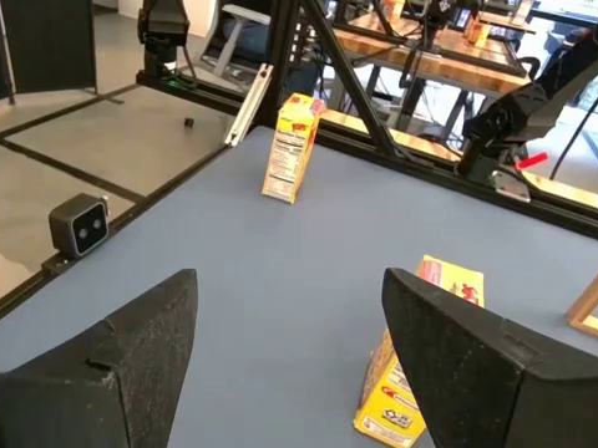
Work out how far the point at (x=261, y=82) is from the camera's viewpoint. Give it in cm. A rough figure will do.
67 cm

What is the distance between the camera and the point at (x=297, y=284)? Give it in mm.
423 mm

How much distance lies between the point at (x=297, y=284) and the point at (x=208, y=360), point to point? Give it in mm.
129 mm

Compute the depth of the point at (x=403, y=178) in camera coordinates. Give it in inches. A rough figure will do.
26 in

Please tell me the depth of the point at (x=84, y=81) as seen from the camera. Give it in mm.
2737 mm

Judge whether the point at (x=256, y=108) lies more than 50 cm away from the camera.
yep

